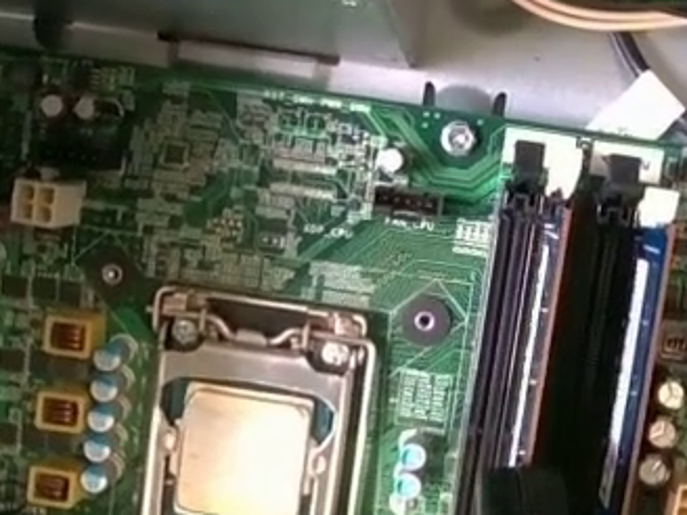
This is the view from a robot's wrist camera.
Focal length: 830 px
Work out whether the point at (x=78, y=348) or the point at (x=633, y=266) is the more distant one.
Answer:
The point at (x=78, y=348).
Work out whether the processor socket @ (x=244, y=457) or the point at (x=254, y=1) is the more distant one.
Answer:
The processor socket @ (x=244, y=457).
Say the depth of the point at (x=430, y=294). No need to be exact. Say it as you would aloud.
Answer:
Eight inches.
I need the actual distance from the point at (x=440, y=457) to the processor socket @ (x=244, y=457), not the on-screen one. No need to be exact. Say it as you would aloud.
Answer:
Two inches.
Please tell me the depth of the point at (x=440, y=457) as seen from the camera. No need to be exact. Say it as you would aloud.
Answer:
Eight inches.
